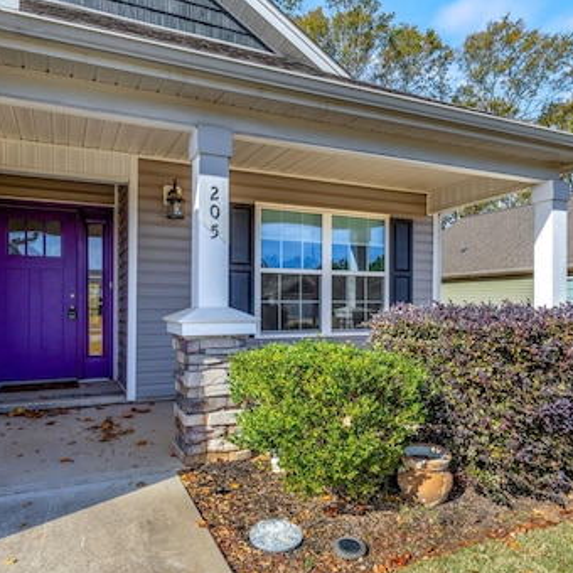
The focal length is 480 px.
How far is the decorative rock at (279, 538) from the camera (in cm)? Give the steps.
Edges: (248, 535), (303, 535)
Real size ≈ 28.6 cm
Size in pixels = 303 - 248 = 55 px
Distance from the camera = focal length * real size / size in pixels = 480 * 28.6 / 55 = 249.6 cm
